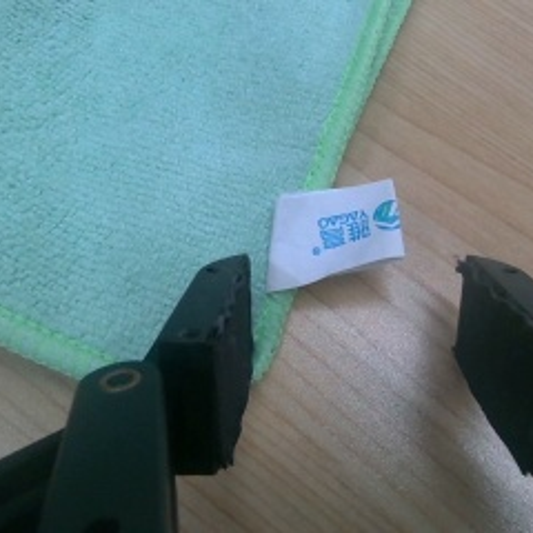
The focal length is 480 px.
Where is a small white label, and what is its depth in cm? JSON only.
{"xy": [336, 225], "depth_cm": 9.8}
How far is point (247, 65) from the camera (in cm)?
13.0
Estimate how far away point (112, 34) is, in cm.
13.6
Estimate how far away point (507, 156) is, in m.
0.131
